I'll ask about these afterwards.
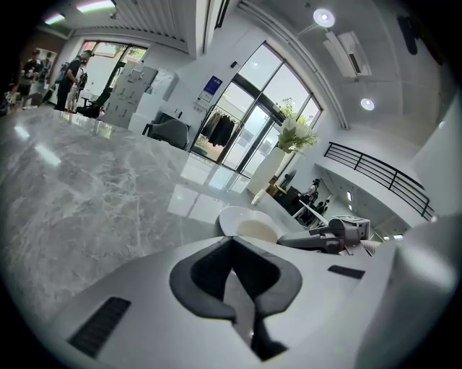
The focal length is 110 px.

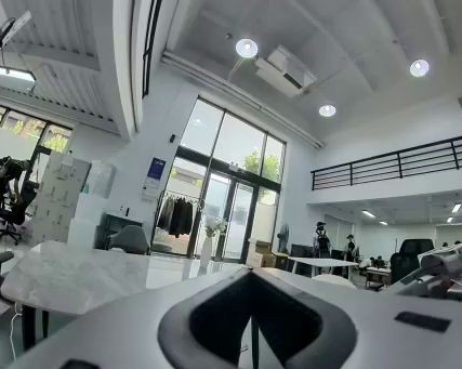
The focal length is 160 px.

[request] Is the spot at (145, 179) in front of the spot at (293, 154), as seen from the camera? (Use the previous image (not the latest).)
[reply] Yes.
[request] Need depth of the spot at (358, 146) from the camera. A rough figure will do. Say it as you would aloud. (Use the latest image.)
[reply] Four hundred thirty-five centimetres.
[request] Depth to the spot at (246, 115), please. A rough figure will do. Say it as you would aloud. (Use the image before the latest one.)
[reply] Two hundred ninety-seven centimetres.
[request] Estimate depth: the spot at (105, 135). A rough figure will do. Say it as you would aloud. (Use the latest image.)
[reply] Three hundred seventeen centimetres.
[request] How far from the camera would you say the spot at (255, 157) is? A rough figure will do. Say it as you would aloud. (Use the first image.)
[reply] Three hundred seventy-seven centimetres.
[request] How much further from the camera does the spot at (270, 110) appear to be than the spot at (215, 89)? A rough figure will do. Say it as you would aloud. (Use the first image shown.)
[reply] Seventy-eight centimetres.
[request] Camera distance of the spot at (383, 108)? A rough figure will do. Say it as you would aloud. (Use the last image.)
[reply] Three hundred seventy-one centimetres.
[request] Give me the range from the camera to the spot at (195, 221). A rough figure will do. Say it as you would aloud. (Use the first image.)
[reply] Seventeen centimetres.
